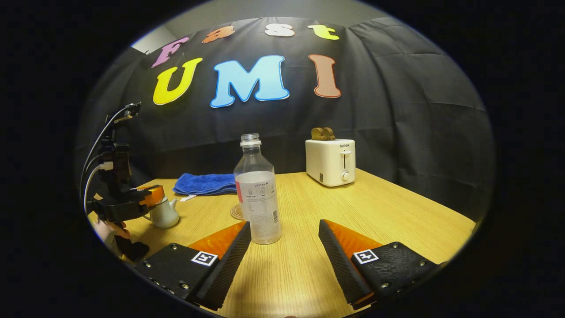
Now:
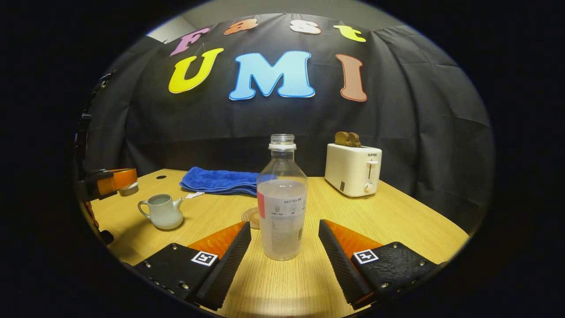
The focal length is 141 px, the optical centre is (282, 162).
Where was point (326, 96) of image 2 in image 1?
[301, 95]
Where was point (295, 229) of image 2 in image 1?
[270, 211]
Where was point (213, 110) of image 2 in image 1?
[197, 118]
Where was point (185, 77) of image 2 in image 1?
[168, 89]
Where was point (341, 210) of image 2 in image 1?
[321, 200]
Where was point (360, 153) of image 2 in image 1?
[333, 145]
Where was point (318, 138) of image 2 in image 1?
[297, 136]
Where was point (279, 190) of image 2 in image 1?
[250, 176]
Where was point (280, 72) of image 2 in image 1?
[256, 77]
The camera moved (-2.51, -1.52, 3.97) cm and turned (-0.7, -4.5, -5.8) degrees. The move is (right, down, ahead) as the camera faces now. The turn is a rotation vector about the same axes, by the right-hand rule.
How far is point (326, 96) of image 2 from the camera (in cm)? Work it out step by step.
Same point in image 1: (301, 95)
Lens distortion: too large to triangulate
Depth by eye ≈ 51.8 cm
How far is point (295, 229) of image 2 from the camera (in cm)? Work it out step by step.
Same point in image 1: (270, 211)
Lens distortion: too large to triangulate
Depth by eye ≈ 14.6 cm
